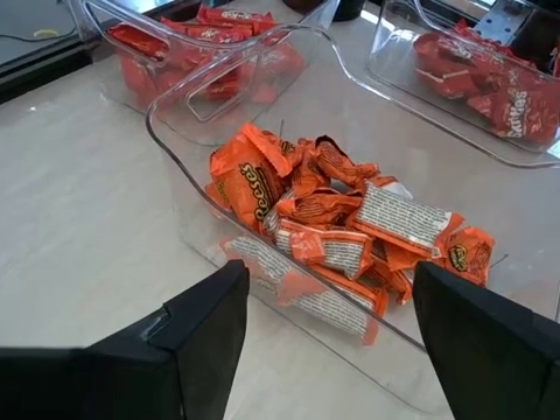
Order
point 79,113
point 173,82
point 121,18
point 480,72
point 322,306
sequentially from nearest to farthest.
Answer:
point 322,306 < point 121,18 < point 173,82 < point 79,113 < point 480,72

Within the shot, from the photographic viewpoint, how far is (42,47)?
0.366m

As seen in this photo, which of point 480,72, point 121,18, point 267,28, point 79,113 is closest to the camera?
point 121,18

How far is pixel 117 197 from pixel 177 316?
9.89 inches

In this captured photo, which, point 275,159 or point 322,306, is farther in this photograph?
point 275,159

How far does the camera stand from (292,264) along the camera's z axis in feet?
0.713

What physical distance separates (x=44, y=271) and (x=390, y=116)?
354 millimetres

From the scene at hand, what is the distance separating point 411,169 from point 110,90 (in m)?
0.297

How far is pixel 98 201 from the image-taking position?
0.291 metres

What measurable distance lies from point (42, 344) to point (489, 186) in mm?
396

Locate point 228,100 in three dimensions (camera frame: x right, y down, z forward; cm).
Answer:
(-4.2, -8.9, 31.2)

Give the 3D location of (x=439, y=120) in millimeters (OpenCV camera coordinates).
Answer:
(181, -101, 425)

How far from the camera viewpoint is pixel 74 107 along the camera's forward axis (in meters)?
0.344

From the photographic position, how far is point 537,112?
387 mm

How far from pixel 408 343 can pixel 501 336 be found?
124 millimetres

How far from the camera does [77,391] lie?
0.037 meters

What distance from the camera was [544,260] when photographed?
0.327 metres

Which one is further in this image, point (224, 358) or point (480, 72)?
point (480, 72)

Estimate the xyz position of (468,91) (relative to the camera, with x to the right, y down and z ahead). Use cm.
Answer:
(20.6, -12.9, 40.8)

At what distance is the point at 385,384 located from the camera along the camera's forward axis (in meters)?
0.242

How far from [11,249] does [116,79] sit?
174mm

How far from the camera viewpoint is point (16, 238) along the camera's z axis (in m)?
0.263
